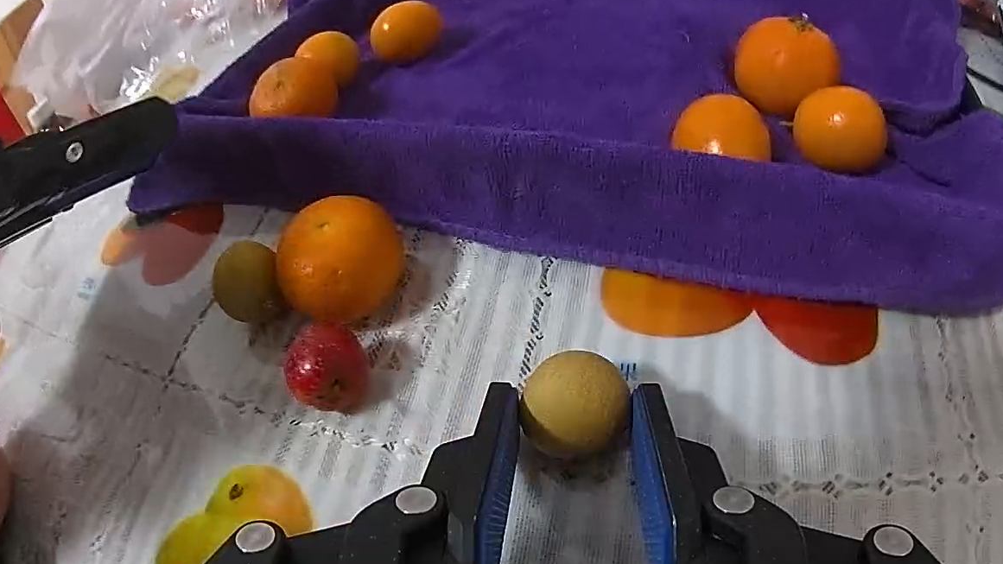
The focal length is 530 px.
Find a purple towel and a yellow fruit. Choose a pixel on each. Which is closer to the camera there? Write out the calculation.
Purple towel: pixel (528, 134), depth ≈ 14.2 cm
Yellow fruit: pixel (575, 399), depth ≈ 11.1 cm
Compare the depths: 11.1 < 14.2
Closer: yellow fruit
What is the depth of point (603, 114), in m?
0.200
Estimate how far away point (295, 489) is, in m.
0.118
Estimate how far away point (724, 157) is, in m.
0.129
